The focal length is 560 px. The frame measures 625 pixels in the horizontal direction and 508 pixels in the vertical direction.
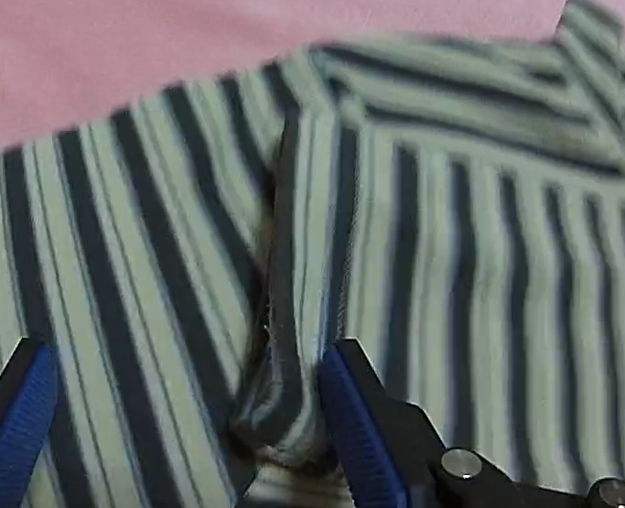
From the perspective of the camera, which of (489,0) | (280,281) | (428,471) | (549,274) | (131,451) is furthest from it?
(489,0)

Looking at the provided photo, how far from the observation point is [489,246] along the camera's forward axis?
158 millimetres

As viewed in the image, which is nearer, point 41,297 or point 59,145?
point 41,297

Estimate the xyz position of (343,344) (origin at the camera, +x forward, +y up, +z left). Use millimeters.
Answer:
(113, -18, -7)

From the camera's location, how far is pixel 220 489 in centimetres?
11.2

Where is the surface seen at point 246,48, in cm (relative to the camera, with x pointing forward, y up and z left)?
(19.5, 7.4, 2.2)

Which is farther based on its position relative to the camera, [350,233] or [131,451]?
[350,233]

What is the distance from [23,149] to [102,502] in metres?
0.10

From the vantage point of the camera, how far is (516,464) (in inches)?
5.07

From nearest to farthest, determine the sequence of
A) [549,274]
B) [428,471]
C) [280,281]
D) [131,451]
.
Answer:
1. [428,471]
2. [131,451]
3. [280,281]
4. [549,274]

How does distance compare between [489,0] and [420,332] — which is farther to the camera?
[489,0]

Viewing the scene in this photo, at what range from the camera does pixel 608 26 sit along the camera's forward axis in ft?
0.72

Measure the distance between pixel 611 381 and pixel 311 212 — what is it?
0.10 m

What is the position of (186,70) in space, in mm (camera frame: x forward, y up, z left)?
(182, 63, 42)

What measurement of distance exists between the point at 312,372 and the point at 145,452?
40mm

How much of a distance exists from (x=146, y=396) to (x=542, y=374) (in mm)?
103

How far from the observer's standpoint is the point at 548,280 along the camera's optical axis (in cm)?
15.9

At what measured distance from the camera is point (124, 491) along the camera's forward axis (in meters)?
0.11

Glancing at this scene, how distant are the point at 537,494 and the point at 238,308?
3.14 inches

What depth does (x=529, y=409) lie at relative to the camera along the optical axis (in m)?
0.14

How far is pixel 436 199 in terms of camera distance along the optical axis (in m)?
0.16

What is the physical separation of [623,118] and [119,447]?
0.733ft

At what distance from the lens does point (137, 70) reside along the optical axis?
0.584 feet
